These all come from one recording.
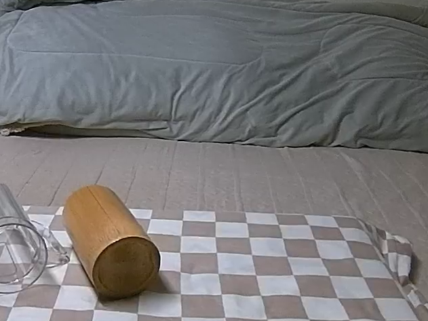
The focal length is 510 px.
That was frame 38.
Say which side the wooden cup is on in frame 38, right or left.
Left

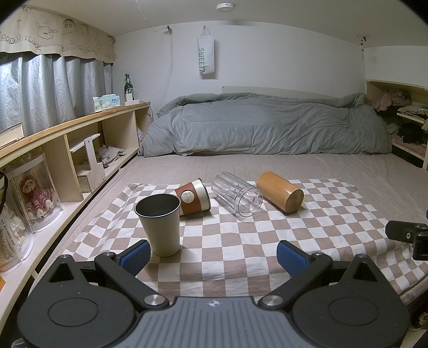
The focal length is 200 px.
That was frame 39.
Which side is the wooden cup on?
Right

